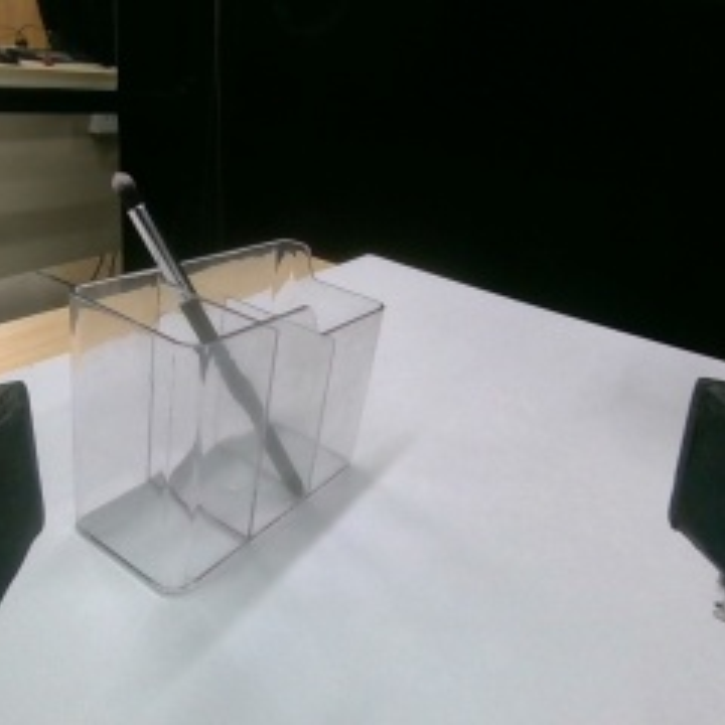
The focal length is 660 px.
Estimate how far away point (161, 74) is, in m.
1.326
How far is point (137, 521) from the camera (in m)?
0.237
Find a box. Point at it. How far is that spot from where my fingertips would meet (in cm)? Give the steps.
Where the fingertips would meet: at (346, 406), depth: about 11.4 cm
Box: at (225, 409), depth: about 21.5 cm
Forward = object depth - fingertip depth = 21.5 - 11.4 = 10.1 cm
Right of the fingertips: about -3.1 cm
Down from the fingertips: about 0.8 cm
Distance = sqrt(forward^2 + right^2 + down^2) = sqrt(10.1^2 + (-3.1)^2 + 0.8^2) = 10.6 cm
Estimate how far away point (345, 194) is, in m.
1.416
